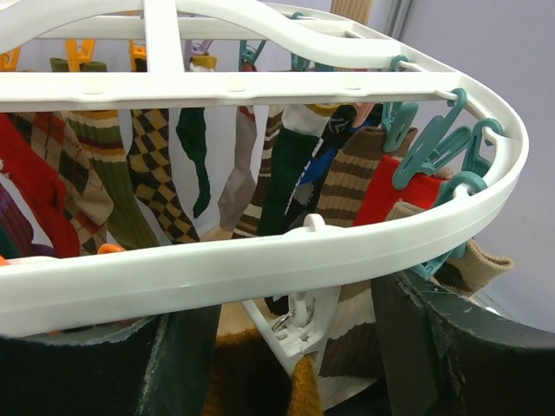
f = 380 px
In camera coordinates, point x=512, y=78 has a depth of 0.570 metres.
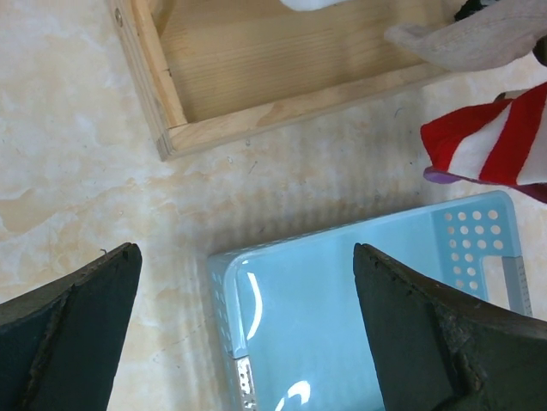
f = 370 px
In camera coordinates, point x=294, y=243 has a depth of 0.256 metres.
